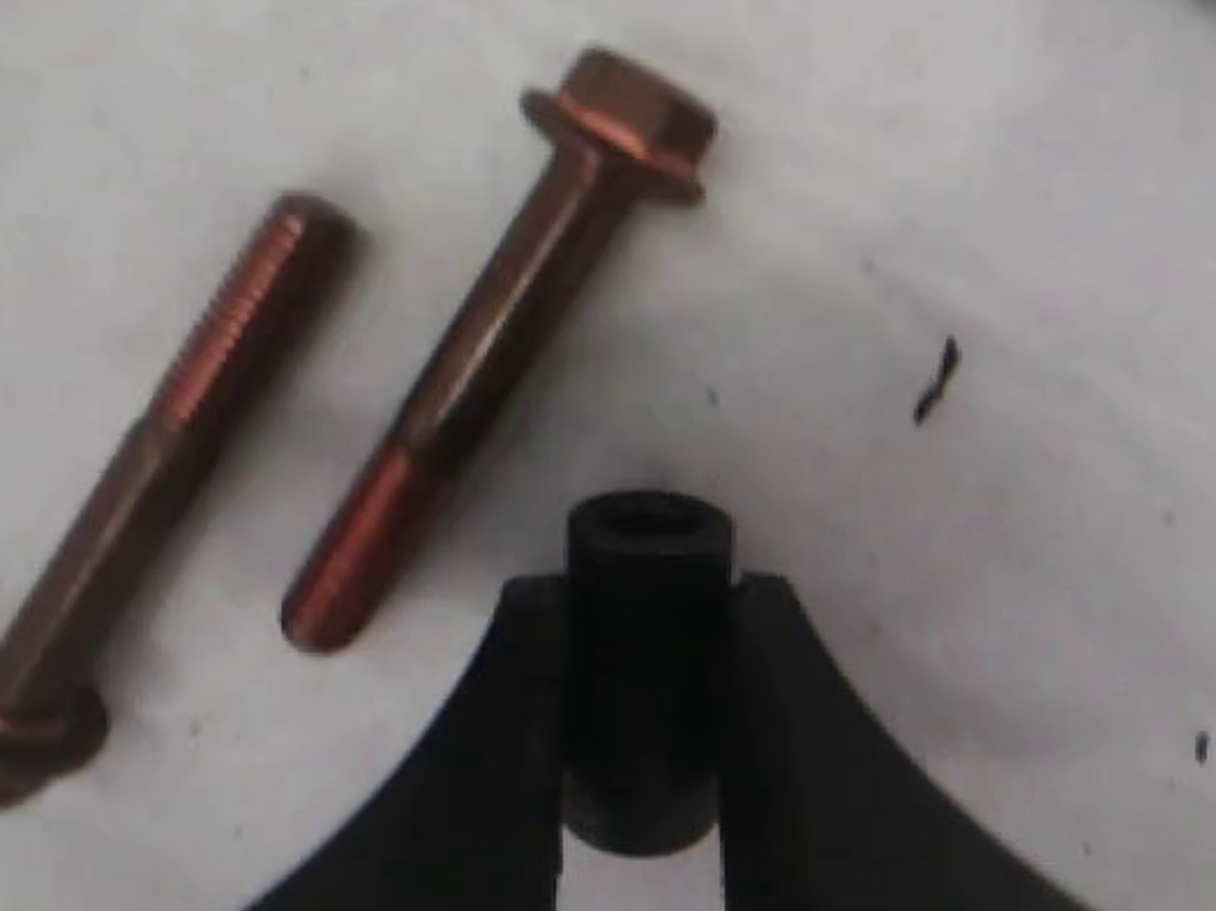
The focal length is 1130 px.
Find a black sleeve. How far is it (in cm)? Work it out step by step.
Position in the image: (649, 669)
Edge pixels: (643, 857), (651, 490)
Size in the image = sqrt((651 - 643)**2 + (857 - 490)**2) = 367 px
Physical size ~ 3.6 cm
Depth = focal length * physical size / size in the image = 1130 * 3.6 / 367 = 11.1 cm
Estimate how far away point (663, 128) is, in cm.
10.9
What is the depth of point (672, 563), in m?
0.11
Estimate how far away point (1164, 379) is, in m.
0.13
